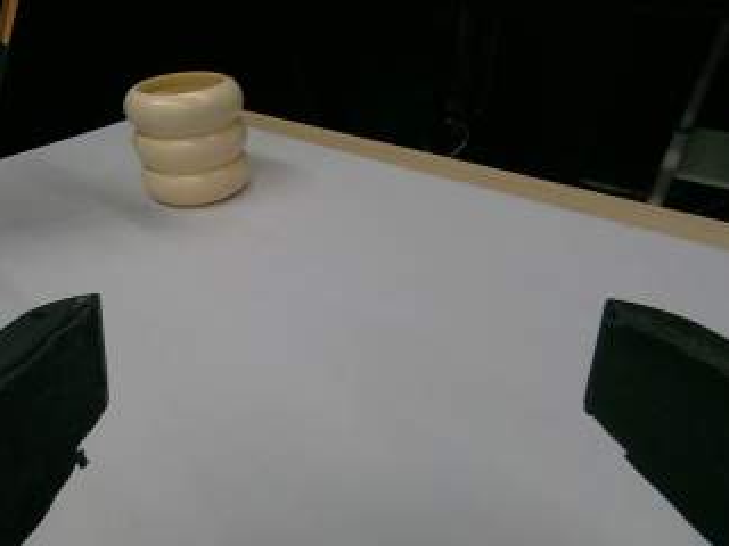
Hey, how wide's the cream holder at (183, 105)?
(A) 6.9 inches (B) 3.9 inches
(B)

Distance of the cream holder at (183, 105) from the lens?
(A) 6.3 inches (B) 3.9 inches (C) 15.7 inches (D) 9.9 inches
(C)

